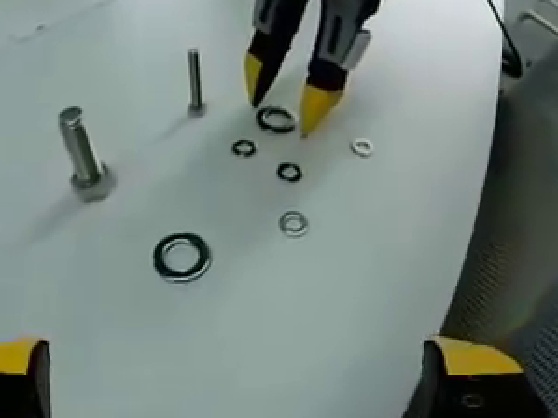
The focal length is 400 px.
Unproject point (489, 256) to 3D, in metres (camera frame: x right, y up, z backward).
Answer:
(0.160, -0.038, -0.268)

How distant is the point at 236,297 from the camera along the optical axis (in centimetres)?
22.5

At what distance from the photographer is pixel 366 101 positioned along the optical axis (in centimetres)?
36.9

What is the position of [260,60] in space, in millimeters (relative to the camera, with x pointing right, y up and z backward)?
(-13, 121, -308)

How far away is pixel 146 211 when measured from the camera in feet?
0.849

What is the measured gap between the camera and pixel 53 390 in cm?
17.1

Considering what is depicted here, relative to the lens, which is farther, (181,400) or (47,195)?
(47,195)

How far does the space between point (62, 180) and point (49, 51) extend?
25.3cm

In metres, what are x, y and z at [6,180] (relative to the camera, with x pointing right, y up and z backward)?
(-0.218, 0.020, -0.263)

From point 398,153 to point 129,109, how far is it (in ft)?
0.790

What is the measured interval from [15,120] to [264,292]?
11.37 inches

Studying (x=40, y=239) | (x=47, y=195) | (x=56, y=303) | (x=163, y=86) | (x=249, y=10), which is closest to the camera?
(x=56, y=303)

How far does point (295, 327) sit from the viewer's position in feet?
0.708

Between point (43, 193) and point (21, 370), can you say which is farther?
point (43, 193)

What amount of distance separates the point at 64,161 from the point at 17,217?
0.064m

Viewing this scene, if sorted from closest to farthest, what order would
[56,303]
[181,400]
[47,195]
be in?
1. [181,400]
2. [56,303]
3. [47,195]

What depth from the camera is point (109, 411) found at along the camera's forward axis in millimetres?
171

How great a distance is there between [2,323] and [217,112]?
0.243 meters

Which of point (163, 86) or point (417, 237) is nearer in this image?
point (417, 237)

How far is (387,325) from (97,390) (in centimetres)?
16.5

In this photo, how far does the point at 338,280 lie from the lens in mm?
239

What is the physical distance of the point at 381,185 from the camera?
295 mm

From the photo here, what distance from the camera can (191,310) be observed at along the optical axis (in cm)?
21.6
